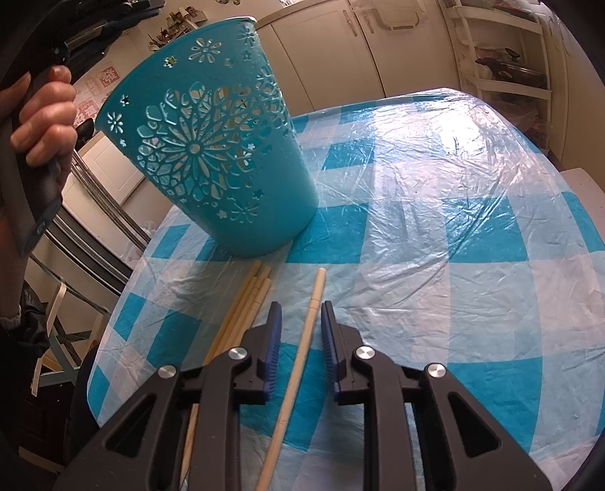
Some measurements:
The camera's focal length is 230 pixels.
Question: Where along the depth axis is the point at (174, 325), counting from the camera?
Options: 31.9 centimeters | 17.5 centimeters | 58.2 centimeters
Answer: 17.5 centimeters

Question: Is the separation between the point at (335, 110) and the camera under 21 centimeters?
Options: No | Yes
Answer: No

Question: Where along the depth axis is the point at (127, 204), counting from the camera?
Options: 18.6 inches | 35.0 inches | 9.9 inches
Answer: 35.0 inches

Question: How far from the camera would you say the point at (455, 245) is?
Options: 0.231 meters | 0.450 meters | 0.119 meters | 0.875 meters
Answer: 0.119 meters

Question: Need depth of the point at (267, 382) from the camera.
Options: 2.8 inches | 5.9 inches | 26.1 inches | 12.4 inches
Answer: 2.8 inches

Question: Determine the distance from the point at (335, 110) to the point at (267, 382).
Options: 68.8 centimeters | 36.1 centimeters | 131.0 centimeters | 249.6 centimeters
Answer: 36.1 centimeters

